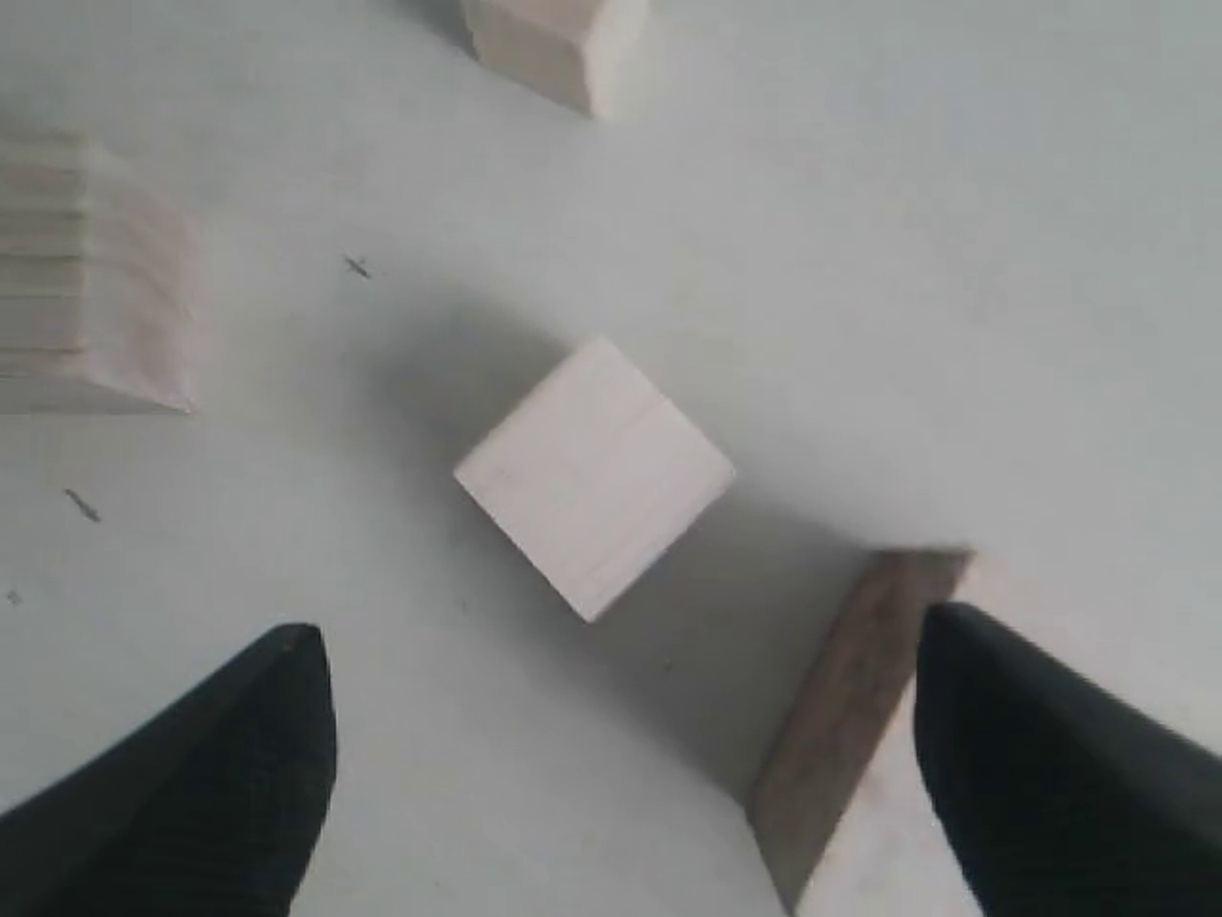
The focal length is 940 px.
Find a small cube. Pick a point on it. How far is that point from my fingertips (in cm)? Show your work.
Where the fingertips would meet: at (620, 685), depth ≈ 12.0 cm
Small cube: at (596, 472), depth ≈ 22.4 cm
Ahead = object depth − fingertip depth = 22.4 − 12.0 = 10.4 cm
Right of the fingertips ≈ -0.4 cm
Down from the fingertips ≈ -2.1 cm
Distance = √(ahead² + right² + down²) = √(10.4² + (-0.4)² + (-2.1)²) = 10.6 cm
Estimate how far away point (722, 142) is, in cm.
28.4
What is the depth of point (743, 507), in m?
0.272
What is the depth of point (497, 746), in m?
0.266
